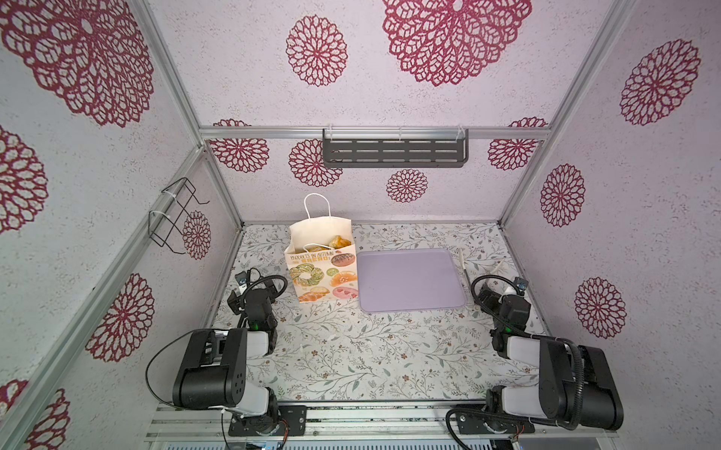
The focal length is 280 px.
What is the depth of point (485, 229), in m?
1.222
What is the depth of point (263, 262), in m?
1.105
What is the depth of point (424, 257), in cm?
110.5
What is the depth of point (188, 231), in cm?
92.4
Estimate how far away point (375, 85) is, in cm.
84.8
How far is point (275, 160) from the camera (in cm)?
104.4
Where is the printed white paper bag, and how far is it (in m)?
(322, 259), 0.830 m
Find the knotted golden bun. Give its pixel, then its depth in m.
(337, 242), 0.900 m
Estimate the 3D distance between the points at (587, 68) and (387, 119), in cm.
57.5
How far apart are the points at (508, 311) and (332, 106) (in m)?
0.799
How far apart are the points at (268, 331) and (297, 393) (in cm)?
24.2
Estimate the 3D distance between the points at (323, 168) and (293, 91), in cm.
28.8
